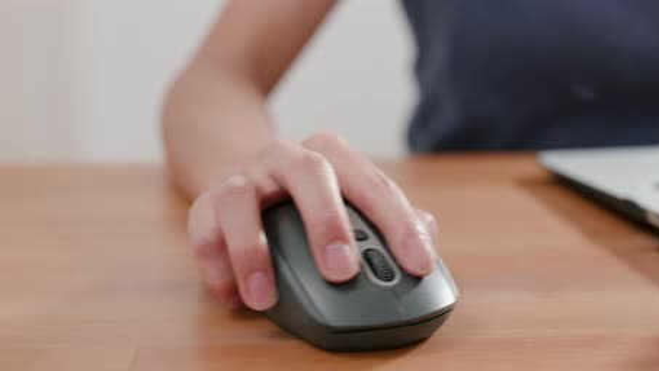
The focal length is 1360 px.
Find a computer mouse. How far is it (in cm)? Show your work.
Pixel: (354, 300)
Opposite edges: (272, 261), (442, 323)
Apparent size = √((442 - 272)² + (323 - 261)²) = 181 px
Physical size ≈ 7.0 cm
Depth = focal length · physical size / apparent size = 1360 · 7.0 / 181 = 52.6 cm
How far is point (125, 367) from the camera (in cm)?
50.7
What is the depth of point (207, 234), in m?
0.556
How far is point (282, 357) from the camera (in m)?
0.519
